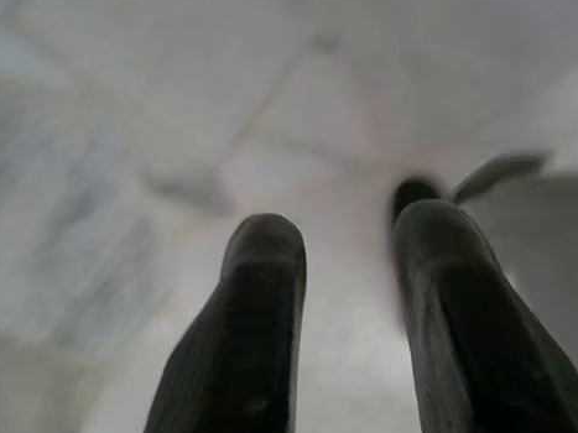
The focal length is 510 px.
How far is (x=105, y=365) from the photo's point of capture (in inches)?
26.22

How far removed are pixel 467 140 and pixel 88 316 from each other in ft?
1.74

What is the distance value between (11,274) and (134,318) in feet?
0.58

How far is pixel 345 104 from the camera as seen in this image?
23.55 inches

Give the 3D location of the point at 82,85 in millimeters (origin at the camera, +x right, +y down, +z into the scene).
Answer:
(-261, -165, 636)

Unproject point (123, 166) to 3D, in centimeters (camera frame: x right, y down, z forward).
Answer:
(-20.9, -6.3, 63.6)

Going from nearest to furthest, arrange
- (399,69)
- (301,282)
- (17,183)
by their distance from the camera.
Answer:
(301,282) < (399,69) < (17,183)

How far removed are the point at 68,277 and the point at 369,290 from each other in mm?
389

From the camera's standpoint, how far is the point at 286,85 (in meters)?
0.60

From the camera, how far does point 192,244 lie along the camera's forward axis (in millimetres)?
636

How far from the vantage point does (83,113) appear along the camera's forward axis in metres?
0.64

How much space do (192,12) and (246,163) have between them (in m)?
0.20

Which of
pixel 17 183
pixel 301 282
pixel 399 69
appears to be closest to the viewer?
pixel 301 282

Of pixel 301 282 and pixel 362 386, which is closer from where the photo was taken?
pixel 301 282

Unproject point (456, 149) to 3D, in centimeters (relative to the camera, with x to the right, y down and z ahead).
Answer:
(20.1, -8.1, 58.8)

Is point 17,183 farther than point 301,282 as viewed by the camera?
Yes

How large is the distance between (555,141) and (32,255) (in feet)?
2.21

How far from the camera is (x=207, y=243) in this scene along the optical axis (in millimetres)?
634

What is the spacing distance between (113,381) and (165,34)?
45.4cm

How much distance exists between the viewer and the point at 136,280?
64.8cm

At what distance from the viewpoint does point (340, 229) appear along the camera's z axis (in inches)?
24.17

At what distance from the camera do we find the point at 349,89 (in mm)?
596
